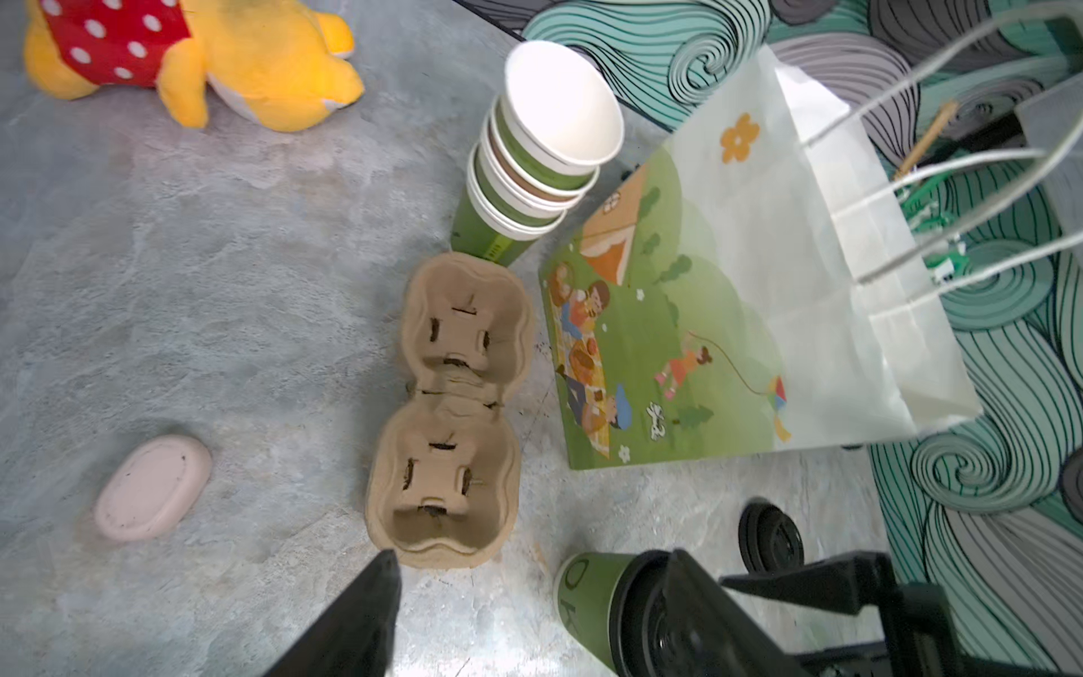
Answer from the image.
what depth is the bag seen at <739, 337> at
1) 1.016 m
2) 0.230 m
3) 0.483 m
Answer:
2
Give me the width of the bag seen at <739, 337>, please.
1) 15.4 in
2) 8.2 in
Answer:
2
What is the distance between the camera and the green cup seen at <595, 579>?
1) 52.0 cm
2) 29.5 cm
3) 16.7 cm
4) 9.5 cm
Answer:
2
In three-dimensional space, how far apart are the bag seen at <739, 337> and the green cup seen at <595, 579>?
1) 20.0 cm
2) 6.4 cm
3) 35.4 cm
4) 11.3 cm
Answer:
1
